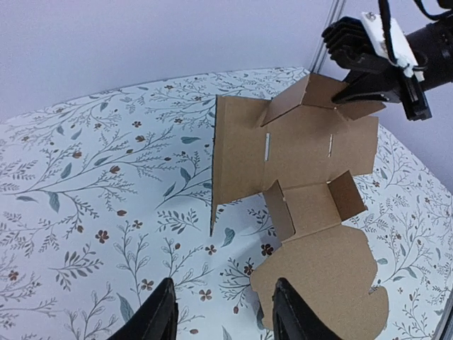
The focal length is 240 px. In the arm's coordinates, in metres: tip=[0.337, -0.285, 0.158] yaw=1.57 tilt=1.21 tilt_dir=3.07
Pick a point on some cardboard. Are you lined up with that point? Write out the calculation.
Cardboard: at (294, 148)
Spot straight below the gripper: (197, 326)
Gap right in the image ~ 0.092 m
Gap up in the image ~ 0.175 m
Image right, in the arm's axes = (cos(yaw), sin(yaw)) = (cos(1.57), sin(1.57)) = (0.001, 1.000)
Image up, in the arm's axes = (-sin(yaw), cos(yaw)) = (-1.000, 0.001)
Move = gap right * image right + gap up * image up = 0.092 * (0.001, 1.000) + 0.175 * (-1.000, 0.001) = (-0.175, 0.092) m
New position = tip + move = (0.337, -0.285) + (-0.175, 0.092) = (0.162, -0.193) m
Distance to move = sqrt((-0.175)**2 + 0.092**2) = 0.198 m
Lined up (within 0.02 m)? 0.198 >= 0.02, so no
